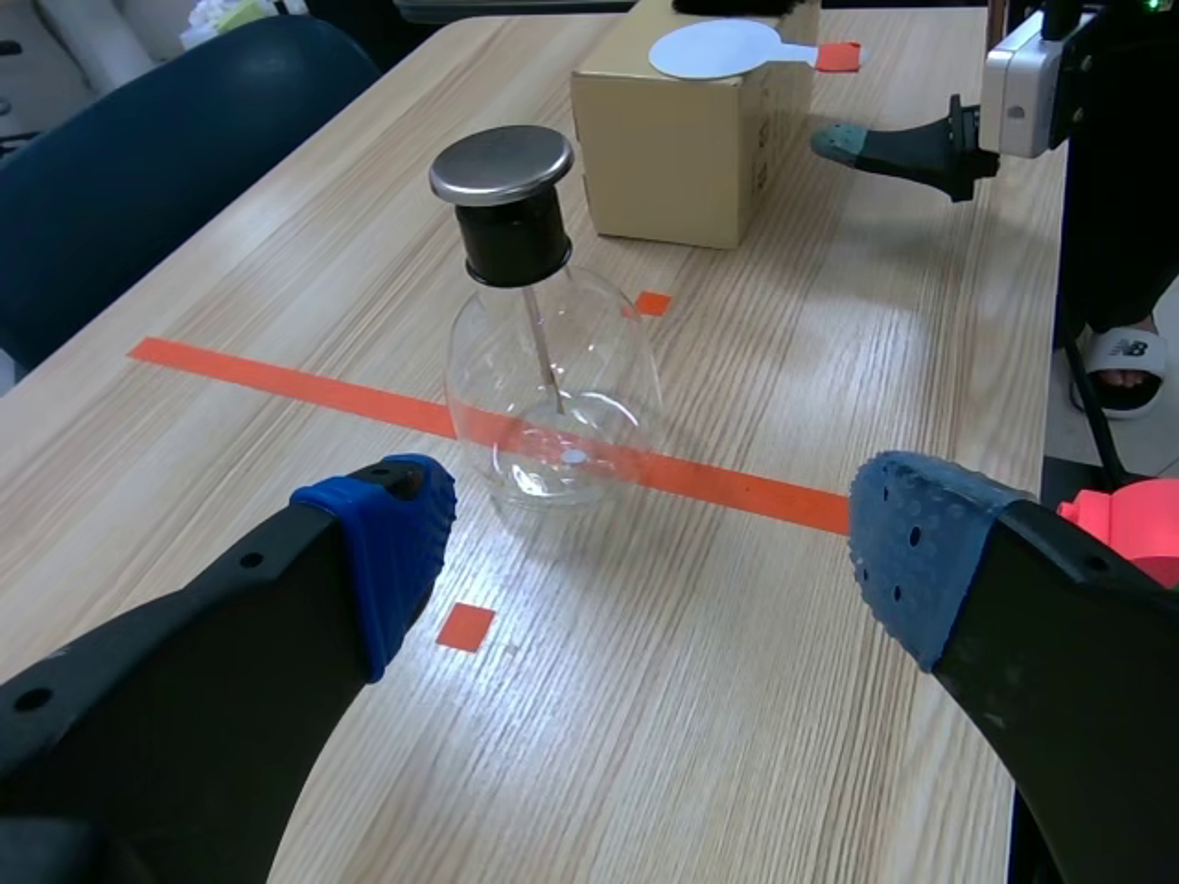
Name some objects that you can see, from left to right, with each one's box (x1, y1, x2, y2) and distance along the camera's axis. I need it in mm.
1. dark blue chair: [0, 17, 378, 370], 564 mm
2. orange tape strip: [129, 339, 847, 534], 321 mm
3. clear glass bottle: [431, 127, 661, 506], 286 mm
4. orange tape square: [437, 602, 496, 652], 305 mm
5. beige cardboard box: [571, 0, 818, 249], 413 mm
6. orange tape square: [636, 291, 672, 317], 423 mm
7. white paper paddle: [648, 18, 820, 79], 381 mm
8. red plastic object: [1057, 479, 1179, 587], 242 mm

